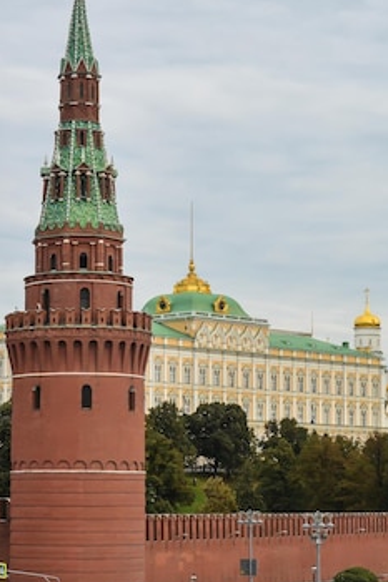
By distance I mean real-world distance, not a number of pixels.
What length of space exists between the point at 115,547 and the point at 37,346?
32.6ft

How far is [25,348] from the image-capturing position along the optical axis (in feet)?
258

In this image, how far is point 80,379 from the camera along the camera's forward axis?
7765 centimetres

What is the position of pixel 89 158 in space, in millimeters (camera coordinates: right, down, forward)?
(-4925, -6212, 79557)

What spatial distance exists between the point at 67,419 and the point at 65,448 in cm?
129

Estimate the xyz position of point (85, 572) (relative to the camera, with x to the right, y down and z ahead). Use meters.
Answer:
(-4.90, 12.79, 76.41)

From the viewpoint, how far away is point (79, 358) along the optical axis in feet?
255

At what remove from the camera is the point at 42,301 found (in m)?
79.6

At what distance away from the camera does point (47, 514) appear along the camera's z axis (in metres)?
77.4

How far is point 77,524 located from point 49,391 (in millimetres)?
6253

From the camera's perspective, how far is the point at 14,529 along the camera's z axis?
78935 millimetres

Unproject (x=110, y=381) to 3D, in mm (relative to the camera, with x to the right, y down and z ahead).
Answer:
(-3837, 4182, 77928)

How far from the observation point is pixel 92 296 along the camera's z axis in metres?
79.1

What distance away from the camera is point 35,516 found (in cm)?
7772

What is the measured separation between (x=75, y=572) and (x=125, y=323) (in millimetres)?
11689

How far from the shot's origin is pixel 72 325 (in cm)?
7776

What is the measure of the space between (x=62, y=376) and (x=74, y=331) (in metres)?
2.14

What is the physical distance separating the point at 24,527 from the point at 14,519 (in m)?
1.01
